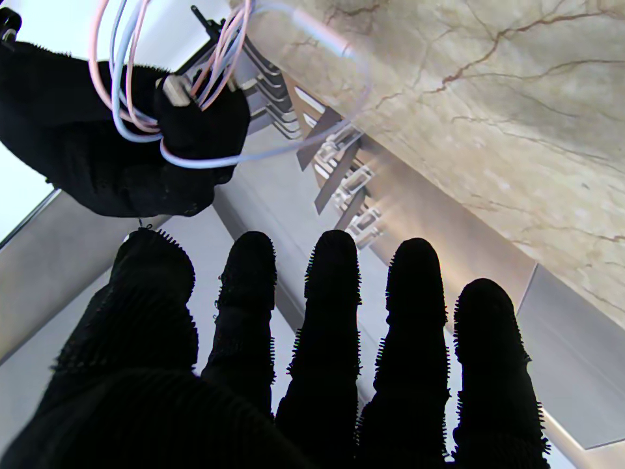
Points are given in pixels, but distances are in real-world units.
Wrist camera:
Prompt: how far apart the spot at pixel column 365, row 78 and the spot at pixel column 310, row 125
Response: About 323 mm.

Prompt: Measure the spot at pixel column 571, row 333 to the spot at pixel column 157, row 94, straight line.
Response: About 475 mm, straight-line.

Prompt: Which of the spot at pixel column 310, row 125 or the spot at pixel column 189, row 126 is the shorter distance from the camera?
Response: The closer one is the spot at pixel column 189, row 126.

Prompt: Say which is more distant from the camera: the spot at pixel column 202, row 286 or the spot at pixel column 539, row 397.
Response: It's the spot at pixel column 202, row 286.

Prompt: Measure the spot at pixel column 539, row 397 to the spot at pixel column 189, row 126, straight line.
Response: I'd say 460 mm.

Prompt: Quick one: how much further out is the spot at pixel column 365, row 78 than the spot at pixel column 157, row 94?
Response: The gap is 294 mm.

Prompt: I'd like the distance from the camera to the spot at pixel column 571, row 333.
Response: Estimated at 402 mm.

